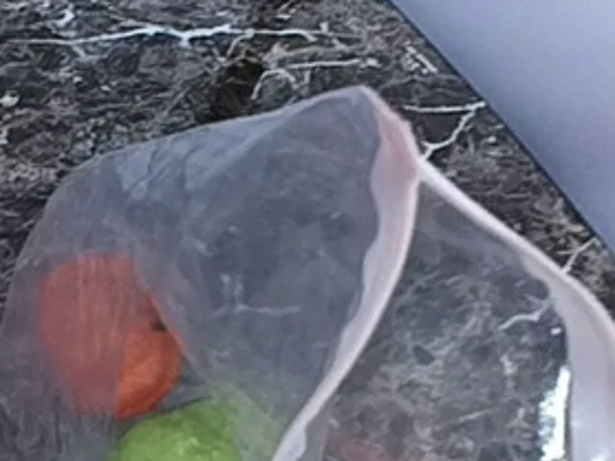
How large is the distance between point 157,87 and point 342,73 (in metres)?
0.185

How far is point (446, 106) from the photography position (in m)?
0.710

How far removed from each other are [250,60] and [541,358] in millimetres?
519

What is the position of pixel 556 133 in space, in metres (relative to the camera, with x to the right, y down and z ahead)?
(0.265, -0.105, 0.775)

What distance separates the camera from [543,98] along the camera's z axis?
30.54 inches

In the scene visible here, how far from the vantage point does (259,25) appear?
65.1 centimetres

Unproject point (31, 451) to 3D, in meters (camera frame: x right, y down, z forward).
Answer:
(-0.132, 0.105, 0.336)

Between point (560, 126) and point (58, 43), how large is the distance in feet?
1.683

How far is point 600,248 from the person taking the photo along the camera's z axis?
694 millimetres

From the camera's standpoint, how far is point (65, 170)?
466mm

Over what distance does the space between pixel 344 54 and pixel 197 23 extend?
145 mm

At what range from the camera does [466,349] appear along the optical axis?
130 mm

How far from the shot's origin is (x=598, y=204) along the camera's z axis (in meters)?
0.764

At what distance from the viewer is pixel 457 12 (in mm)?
819

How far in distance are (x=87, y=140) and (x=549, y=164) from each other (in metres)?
0.508

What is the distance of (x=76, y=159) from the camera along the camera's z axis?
476 millimetres

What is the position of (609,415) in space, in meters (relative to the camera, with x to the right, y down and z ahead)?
(0.058, 0.034, 0.133)
